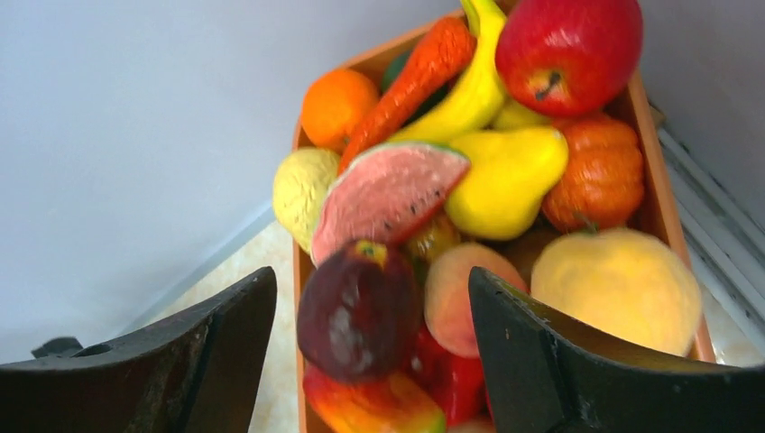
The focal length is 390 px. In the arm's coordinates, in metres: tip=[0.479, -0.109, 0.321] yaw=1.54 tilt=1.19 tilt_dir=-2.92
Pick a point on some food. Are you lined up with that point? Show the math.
Food: pixel (505, 176)
Where the gripper would land if lowered straight down: (450, 287)
Error right in the image ≈ 0.032 m
Error up in the image ≈ 0.064 m
Image right, in the arm's axes = (cos(yaw), sin(yaw)) = (cos(1.54), sin(1.54)) = (0.031, 1.000)
Image up, in the arm's axes = (-sin(yaw), cos(yaw)) = (-1.000, 0.031)
Move = error right · image right + error up · image up = 0.032 · (0.031, 1.000) + 0.064 · (-1.000, 0.031) = (-0.063, 0.034) m
New position = tip + move = (0.479, -0.109) + (-0.063, 0.034) = (0.416, -0.075) m
Distance to move = √((-0.063)² + 0.034²) = 0.072 m
Lined up (within 0.02 m)? 0.072 ≥ 0.02, so no
